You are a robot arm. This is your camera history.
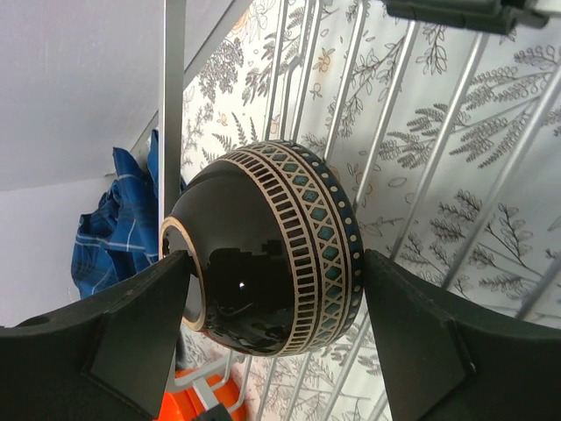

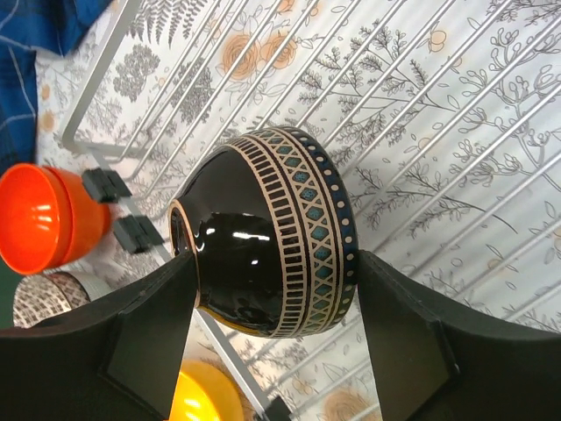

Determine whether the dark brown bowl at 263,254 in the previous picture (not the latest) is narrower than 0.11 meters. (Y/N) Y
